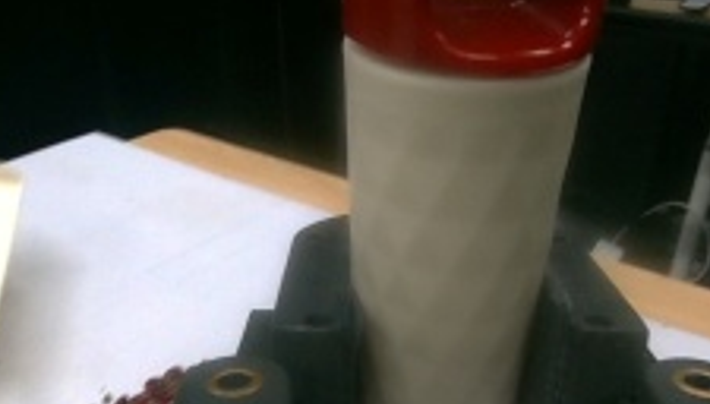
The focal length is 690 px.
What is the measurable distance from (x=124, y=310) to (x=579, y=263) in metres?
0.403

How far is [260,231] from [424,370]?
1.544 ft

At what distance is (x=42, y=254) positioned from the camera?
510 millimetres

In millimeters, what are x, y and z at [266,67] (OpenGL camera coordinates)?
(-203, 309, -1631)

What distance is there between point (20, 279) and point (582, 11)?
0.488m

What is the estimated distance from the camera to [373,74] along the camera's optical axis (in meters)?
0.067

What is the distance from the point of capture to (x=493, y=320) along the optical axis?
7.9 centimetres

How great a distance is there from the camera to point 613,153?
181.4 cm

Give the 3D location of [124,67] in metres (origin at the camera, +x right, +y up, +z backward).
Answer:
(-0.495, 0.286, -1.518)

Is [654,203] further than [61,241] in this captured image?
Yes

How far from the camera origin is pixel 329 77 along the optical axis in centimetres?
159.4

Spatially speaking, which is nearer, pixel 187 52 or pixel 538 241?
pixel 538 241

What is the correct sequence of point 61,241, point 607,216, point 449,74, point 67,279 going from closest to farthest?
point 449,74 < point 67,279 < point 61,241 < point 607,216

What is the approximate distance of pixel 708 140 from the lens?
153.3 centimetres

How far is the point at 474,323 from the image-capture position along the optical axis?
0.258 feet

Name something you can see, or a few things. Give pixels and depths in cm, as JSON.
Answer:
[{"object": "white tabletop", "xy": [102, 288], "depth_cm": 46.8}, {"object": "pale brush handle", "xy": [449, 332], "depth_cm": 7.9}]

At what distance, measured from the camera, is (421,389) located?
0.274 feet

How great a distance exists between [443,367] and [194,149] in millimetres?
692
